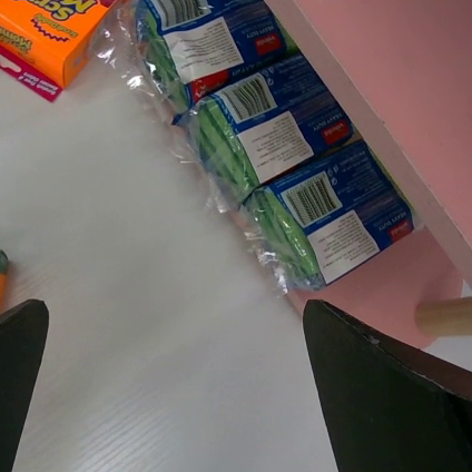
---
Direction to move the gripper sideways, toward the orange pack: left.
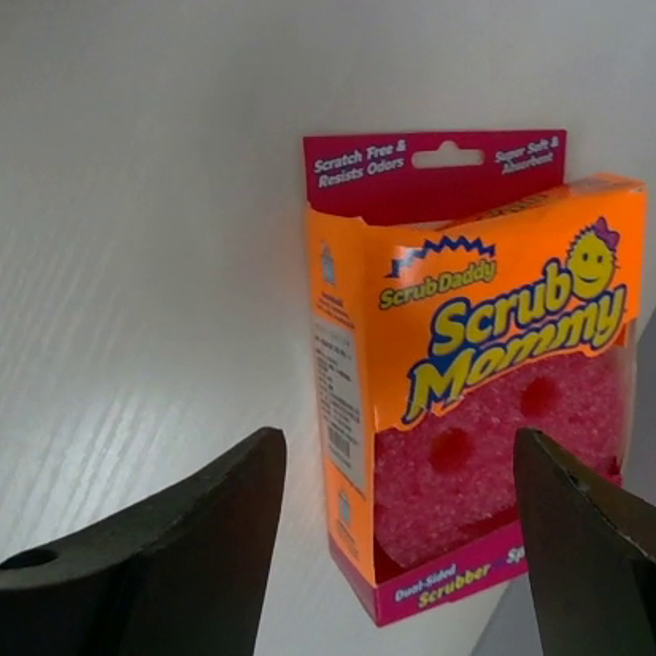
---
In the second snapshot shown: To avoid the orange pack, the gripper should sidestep left.
